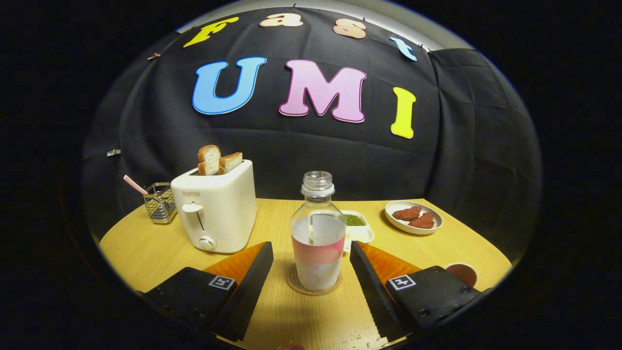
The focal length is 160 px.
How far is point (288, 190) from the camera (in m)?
0.601
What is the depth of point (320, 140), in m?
0.570
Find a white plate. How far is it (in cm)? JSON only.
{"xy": [413, 218], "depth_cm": 40.0}
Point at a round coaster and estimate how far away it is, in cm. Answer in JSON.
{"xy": [295, 284], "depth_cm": 18.6}
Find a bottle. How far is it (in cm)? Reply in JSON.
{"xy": [318, 233], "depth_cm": 13.4}
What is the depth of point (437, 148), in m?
0.758
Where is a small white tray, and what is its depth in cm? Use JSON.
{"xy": [362, 233], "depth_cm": 33.3}
